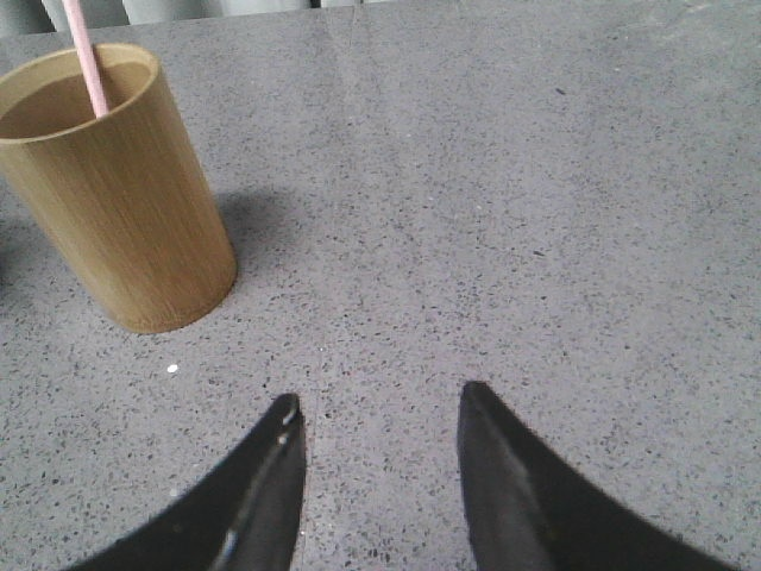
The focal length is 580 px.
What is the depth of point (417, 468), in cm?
25.8
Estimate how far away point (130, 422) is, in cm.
28.6
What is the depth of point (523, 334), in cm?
29.9
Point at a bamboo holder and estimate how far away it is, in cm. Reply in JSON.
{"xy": [114, 187], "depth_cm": 25.1}
